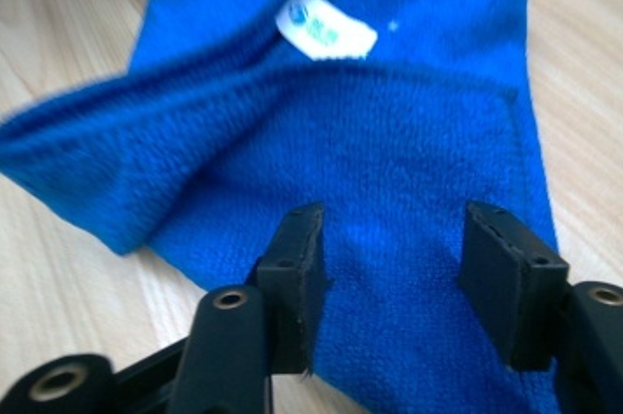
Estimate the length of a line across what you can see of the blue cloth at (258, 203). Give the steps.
Actual size ≈ 14.0 cm
Edges: (46, 203), (548, 203)
Apparent size = 548 - 46 = 502 px
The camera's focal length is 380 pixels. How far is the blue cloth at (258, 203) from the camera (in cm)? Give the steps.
Distance = focal length × actual size / apparent size = 380 × 14.0 / 502 = 10.6 cm
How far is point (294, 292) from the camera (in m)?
0.067
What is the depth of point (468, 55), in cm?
14.9
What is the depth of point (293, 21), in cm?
16.0
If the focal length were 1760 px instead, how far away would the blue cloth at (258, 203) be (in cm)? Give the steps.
Distance = focal length × actual size / apparent size = 1760 × 14.0 / 502 = 49.1 cm
